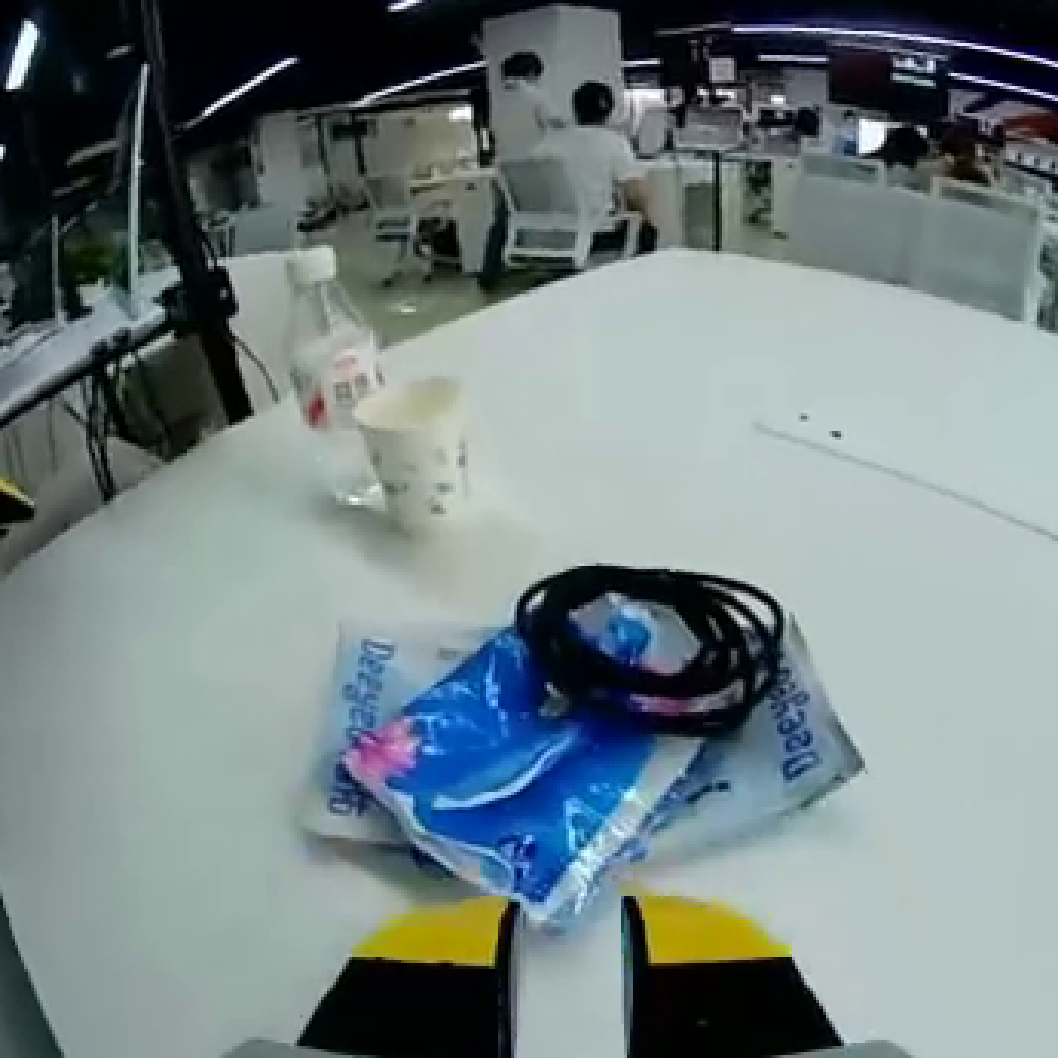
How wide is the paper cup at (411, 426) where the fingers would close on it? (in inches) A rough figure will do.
2 inches

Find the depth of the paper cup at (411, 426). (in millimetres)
367 millimetres

